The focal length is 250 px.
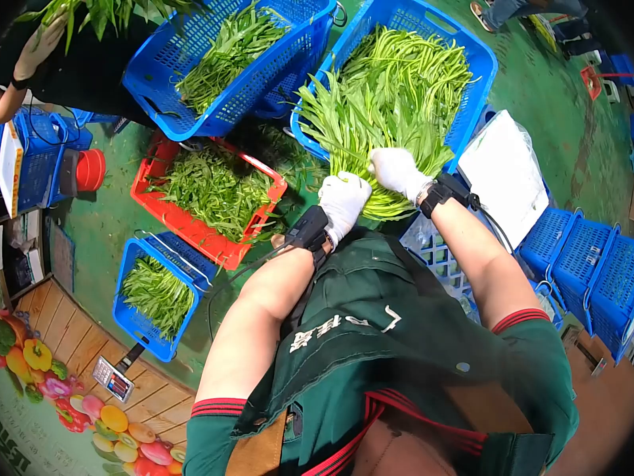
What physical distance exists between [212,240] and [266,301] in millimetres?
843

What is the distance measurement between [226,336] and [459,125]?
0.765 meters

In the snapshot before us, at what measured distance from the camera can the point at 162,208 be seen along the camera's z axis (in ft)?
3.083

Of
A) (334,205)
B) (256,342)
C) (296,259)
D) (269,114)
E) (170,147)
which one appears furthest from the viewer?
(170,147)

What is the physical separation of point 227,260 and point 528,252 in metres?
1.483

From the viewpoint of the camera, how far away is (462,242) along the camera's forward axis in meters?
0.310

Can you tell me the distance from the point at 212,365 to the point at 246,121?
3.763ft

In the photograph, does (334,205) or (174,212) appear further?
(174,212)

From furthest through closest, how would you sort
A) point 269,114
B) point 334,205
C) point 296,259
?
point 269,114, point 334,205, point 296,259

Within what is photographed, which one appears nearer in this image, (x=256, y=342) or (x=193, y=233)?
(x=256, y=342)

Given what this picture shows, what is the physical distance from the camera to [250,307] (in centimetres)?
26.5

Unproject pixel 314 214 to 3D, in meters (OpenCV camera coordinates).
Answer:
(-0.003, -0.032, 0.340)

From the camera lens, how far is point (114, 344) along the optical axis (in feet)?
5.229

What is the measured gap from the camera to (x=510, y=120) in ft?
2.437

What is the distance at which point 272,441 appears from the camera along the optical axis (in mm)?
126

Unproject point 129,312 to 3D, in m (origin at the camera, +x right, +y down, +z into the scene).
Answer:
(-1.111, 0.435, 1.084)

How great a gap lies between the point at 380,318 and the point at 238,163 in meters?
0.932

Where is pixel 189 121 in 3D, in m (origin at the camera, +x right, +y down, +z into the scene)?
(-0.418, -0.390, 0.661)

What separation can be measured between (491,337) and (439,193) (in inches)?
9.51

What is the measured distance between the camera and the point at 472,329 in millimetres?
175

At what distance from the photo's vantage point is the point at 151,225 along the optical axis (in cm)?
126.0

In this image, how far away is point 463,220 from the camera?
1.035 ft
